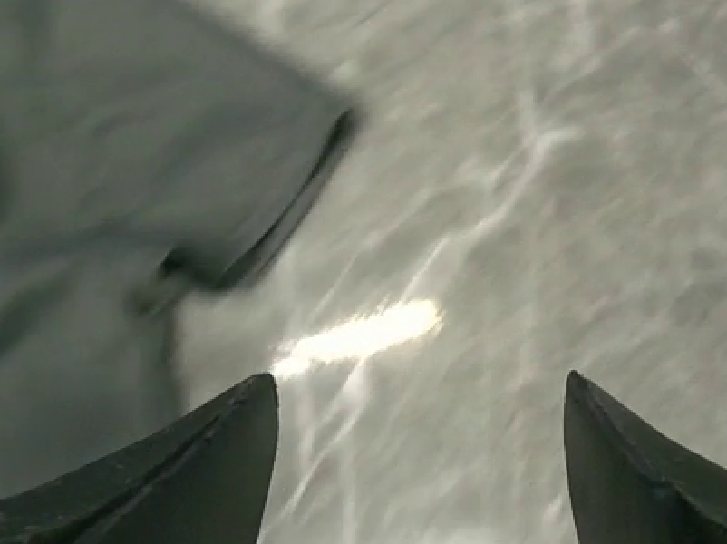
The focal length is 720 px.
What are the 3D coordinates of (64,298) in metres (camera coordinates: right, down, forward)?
(-0.150, 0.014, 0.378)

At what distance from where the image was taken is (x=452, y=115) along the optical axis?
31.3cm

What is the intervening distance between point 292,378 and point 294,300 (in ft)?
0.120

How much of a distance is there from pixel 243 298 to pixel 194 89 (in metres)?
0.102

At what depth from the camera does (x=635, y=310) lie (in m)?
0.288

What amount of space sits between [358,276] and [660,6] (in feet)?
0.563

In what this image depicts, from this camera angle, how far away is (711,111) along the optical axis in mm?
278

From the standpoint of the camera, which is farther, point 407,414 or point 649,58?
point 407,414

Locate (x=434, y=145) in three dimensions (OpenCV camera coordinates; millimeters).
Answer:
(31, -55, 315)

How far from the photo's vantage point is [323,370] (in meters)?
0.333

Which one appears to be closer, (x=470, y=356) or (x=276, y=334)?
(x=470, y=356)

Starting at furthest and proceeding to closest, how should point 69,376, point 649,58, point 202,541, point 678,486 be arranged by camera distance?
1. point 69,376
2. point 649,58
3. point 202,541
4. point 678,486

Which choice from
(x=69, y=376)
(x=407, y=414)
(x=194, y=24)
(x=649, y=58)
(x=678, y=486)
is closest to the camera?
(x=678, y=486)

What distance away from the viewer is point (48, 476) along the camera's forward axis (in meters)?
0.383

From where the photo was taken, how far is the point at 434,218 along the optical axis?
0.315m

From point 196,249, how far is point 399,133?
0.113 m

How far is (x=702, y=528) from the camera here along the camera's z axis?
68 mm

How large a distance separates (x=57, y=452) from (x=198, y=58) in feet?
0.693

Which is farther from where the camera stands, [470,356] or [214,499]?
[470,356]

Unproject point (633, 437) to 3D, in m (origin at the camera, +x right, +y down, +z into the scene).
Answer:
(0.040, 0.025, 0.102)

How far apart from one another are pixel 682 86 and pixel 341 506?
0.237 meters

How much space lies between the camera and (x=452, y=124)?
1.025 ft

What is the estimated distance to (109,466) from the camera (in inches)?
3.89
